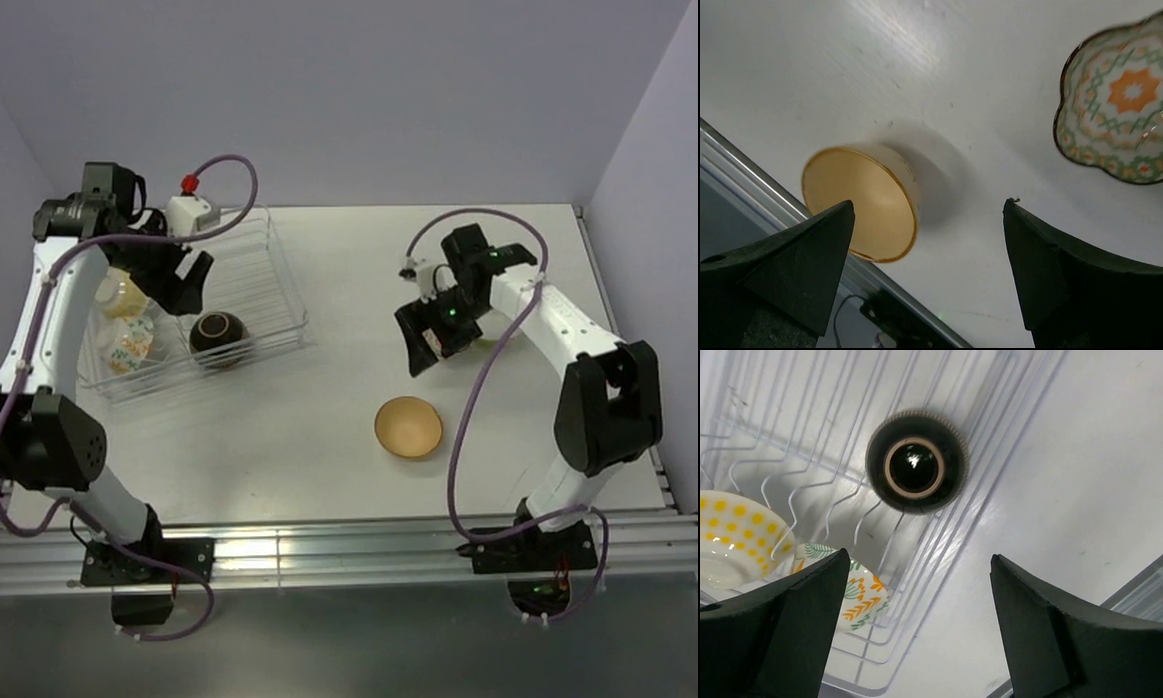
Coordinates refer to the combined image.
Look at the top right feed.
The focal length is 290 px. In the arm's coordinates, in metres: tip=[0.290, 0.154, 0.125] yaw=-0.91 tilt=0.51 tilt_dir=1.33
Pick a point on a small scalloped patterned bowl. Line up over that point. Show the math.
Small scalloped patterned bowl: pixel (1117, 108)
Going straight down, the gripper lands at: (975, 136)
Gap right in the picture: about 0.099 m
Gap up in the picture: about 0.034 m
Picture right, in the arm's axes = (cos(yaw), sin(yaw)) = (cos(-0.91), sin(-0.91)) = (0.614, -0.790)
Picture up, in the arm's axes = (-sin(yaw), cos(yaw)) = (0.790, 0.614)
Move = gap right * picture right + gap up * picture up = 0.099 * (0.614, -0.790) + 0.034 * (0.790, 0.614) = (0.088, -0.057) m
Goal = tip + move = (0.290, 0.154) + (0.088, -0.057) = (0.378, 0.097) m
Distance to move = sqrt(0.088^2 + (-0.057)^2) = 0.105 m
Already lined up (within 0.02 m)? 0.105 >= 0.02, so no
